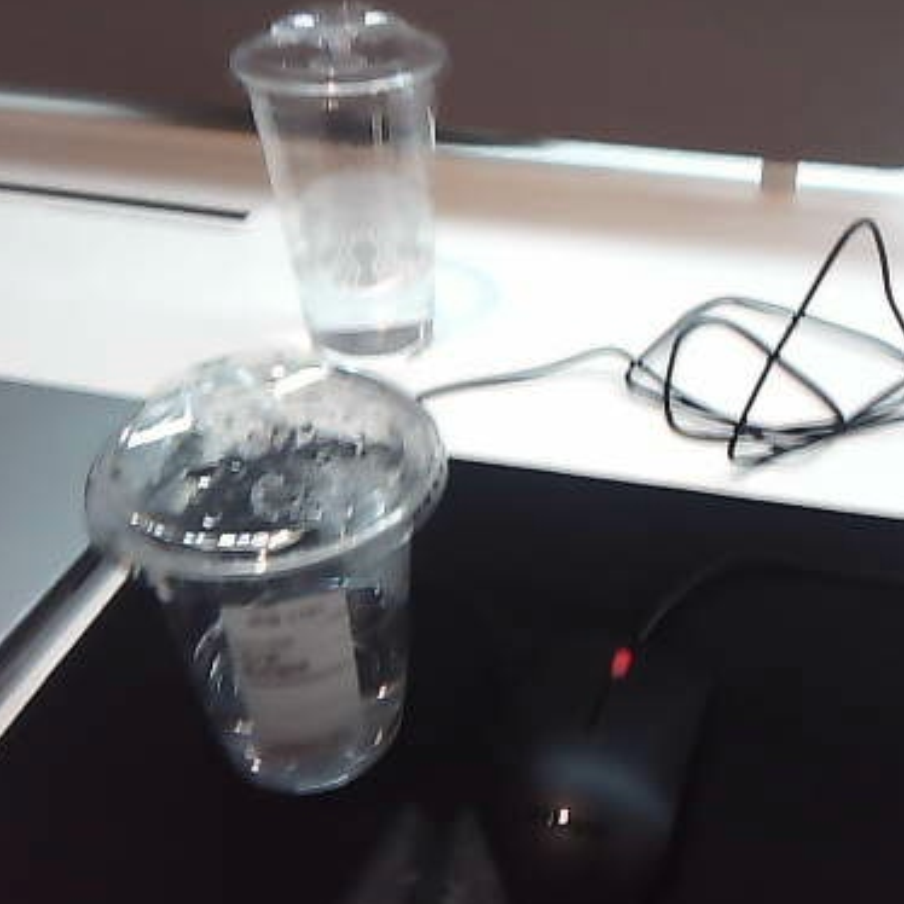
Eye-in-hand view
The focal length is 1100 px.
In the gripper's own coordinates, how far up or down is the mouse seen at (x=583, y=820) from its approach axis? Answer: Down 6.6 in.
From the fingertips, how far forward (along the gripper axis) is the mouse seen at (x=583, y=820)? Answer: 5.5 in.
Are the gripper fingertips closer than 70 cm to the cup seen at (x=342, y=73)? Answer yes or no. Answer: Yes.
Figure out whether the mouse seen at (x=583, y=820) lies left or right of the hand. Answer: Right.
